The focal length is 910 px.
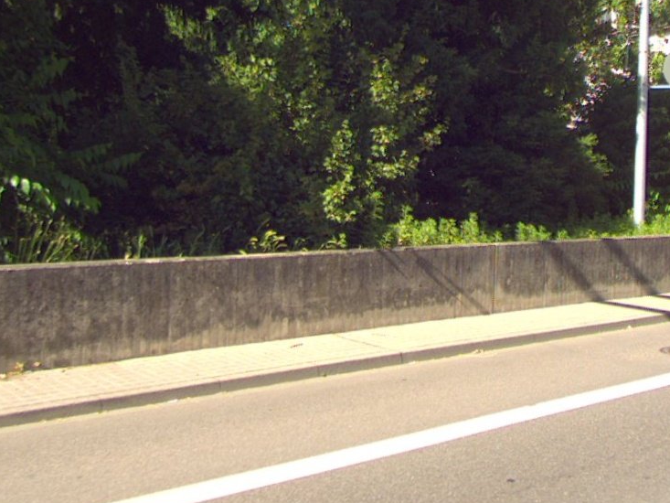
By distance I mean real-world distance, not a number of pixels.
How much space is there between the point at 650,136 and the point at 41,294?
1033cm

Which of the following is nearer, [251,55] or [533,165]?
[251,55]

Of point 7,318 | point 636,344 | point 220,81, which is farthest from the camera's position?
point 220,81

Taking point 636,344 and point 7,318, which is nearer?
point 7,318

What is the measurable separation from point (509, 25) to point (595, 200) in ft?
11.8

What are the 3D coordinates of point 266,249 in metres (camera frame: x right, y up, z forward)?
(-0.67, 0.02, 8.79)

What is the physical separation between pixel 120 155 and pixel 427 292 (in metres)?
3.57

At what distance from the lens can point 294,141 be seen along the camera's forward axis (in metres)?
10.2

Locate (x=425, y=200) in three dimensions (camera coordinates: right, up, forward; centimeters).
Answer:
(129, 70, 1293)

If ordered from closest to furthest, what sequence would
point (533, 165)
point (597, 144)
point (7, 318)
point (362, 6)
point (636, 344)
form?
point (7, 318) < point (636, 344) < point (362, 6) < point (533, 165) < point (597, 144)

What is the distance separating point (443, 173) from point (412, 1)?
2.35 m

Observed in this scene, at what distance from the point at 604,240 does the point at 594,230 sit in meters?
1.02

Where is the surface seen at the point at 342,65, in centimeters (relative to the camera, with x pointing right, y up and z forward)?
(10, 235, 1177)

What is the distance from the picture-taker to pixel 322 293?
8.94 metres

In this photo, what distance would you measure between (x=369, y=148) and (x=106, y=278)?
4254 millimetres

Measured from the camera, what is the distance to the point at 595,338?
31.7 ft

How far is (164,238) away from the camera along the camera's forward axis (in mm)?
8644

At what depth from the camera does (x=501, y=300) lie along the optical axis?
10.8 m

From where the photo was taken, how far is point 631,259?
41.6 ft

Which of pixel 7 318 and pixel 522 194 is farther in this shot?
pixel 522 194

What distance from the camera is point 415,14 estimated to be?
1209cm

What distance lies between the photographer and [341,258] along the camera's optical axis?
358 inches

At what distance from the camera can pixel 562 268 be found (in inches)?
456
